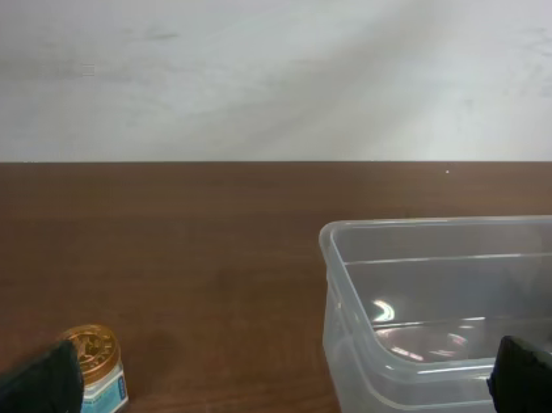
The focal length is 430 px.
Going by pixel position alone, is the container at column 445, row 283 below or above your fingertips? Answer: In the photo, the container at column 445, row 283 is above the fingertips.
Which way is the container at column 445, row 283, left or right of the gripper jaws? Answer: Right, no doubt.
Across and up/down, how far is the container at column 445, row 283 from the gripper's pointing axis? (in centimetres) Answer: Shift 12.1 centimetres right and 12.6 centimetres down.
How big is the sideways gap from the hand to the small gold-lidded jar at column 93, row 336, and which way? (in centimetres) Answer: 11.6 centimetres left, more or less.
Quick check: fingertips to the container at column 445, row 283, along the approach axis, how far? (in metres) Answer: Something like 0.203 metres.
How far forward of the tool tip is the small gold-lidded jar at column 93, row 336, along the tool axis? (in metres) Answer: Close to 0.121 metres.
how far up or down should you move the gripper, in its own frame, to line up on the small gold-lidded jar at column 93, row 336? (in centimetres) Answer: You'd move 10.5 centimetres down.
